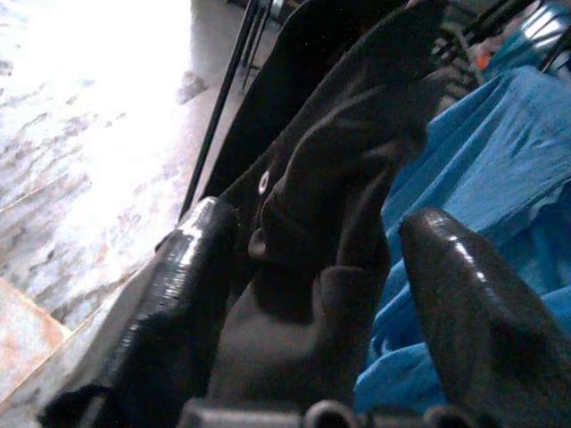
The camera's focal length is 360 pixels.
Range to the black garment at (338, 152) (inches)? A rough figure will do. 4
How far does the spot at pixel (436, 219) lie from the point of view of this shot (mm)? 87
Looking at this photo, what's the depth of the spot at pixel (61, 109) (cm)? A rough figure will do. 101
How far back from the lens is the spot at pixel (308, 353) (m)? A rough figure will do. 0.10
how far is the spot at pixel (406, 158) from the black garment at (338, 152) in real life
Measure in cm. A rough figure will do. 2
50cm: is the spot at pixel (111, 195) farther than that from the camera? Yes
